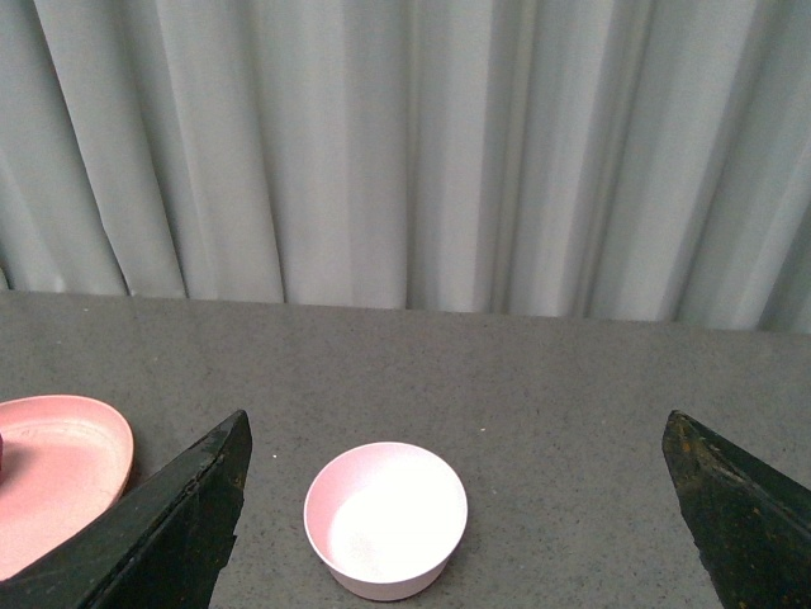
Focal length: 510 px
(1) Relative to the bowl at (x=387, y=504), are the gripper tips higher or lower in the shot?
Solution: In the shot, the gripper tips appear higher than the bowl at (x=387, y=504).
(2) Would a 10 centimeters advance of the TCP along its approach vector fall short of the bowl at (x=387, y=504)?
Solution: yes
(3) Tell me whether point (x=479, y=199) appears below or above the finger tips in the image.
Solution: In the image, point (x=479, y=199) is above the finger tips.
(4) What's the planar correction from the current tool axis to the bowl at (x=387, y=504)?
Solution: Translate 2.5 centimeters left and 28.9 centimeters down.
